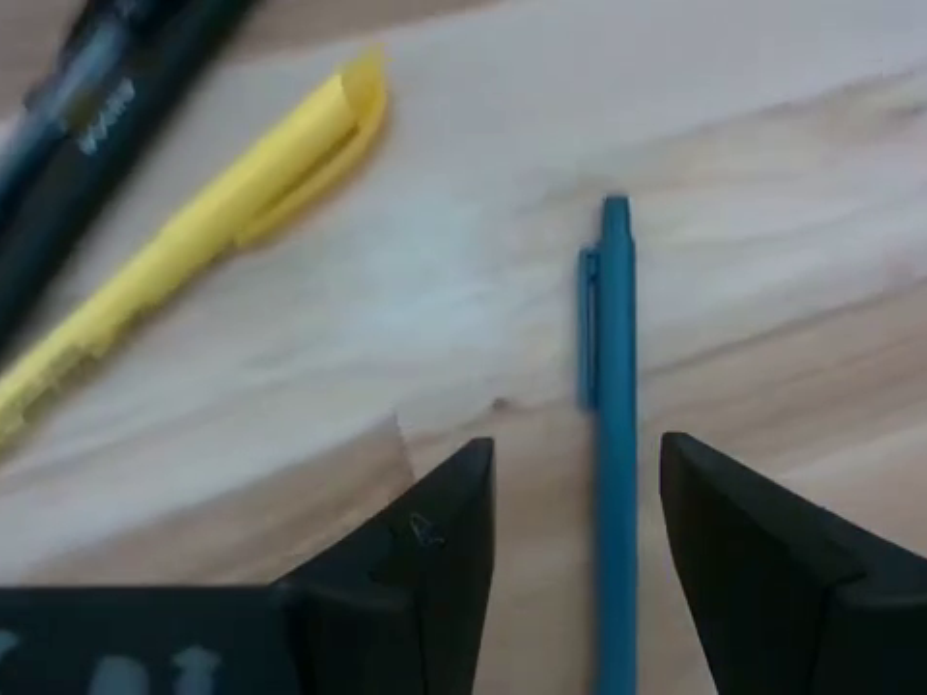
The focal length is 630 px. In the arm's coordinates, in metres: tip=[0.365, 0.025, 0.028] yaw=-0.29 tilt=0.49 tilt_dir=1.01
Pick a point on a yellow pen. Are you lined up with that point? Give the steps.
Yellow pen: pixel (167, 273)
Going straight down, the gripper lands at: (540, 454)
Gap right in the image: about -0.083 m
Gap up in the image: about 0.040 m
Image right, in the arm's axes = (cos(yaw), sin(yaw)) = (cos(-0.29), sin(-0.29)) = (0.958, -0.286)
Image up, in the arm's axes = (-sin(yaw), cos(yaw)) = (0.286, 0.958)
Move = gap right * image right + gap up * image up = -0.083 * (0.958, -0.286) + 0.040 * (0.286, 0.958) = (-0.068, 0.062) m
New position = tip + move = (0.365, 0.025) + (-0.068, 0.062) = (0.297, 0.087) m
Length of the move = sqrt((-0.068)^2 + 0.062^2) = 0.092 m
Lined up (within 0.02 m)? 0.092 >= 0.02, so no
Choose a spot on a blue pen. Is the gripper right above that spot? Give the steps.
Blue pen: pixel (613, 425)
Going straight down, the gripper lands at: (540, 454)
Gap right in the image: about 0.017 m
Gap up in the image: about 0.007 m
Image right, in the arm's axes = (cos(yaw), sin(yaw)) = (cos(-0.29), sin(-0.29)) = (0.958, -0.286)
Image up, in the arm's axes = (-sin(yaw), cos(yaw)) = (0.286, 0.958)
Move = gap right * image right + gap up * image up = 0.017 * (0.958, -0.286) + 0.007 * (0.286, 0.958) = (0.018, 0.002) m
New position = tip + move = (0.365, 0.025) + (0.018, 0.002) = (0.383, 0.027) m
Length of the move = sqrt(0.018^2 + 0.002^2) = 0.018 m
Lined up (within 0.02 m)? 0.018 < 0.02, so yes
